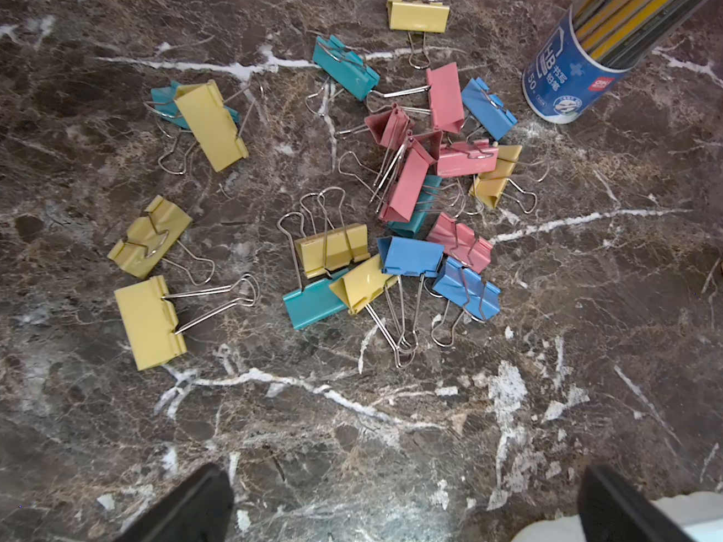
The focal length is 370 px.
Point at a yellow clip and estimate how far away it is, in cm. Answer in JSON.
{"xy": [197, 99], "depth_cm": 23.6}
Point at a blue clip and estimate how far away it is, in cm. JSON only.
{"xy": [484, 103], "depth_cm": 31.9}
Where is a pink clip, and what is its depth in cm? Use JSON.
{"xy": [443, 78], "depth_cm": 31.5}
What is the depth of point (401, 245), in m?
0.263
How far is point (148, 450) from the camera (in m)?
0.239
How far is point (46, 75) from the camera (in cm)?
26.3
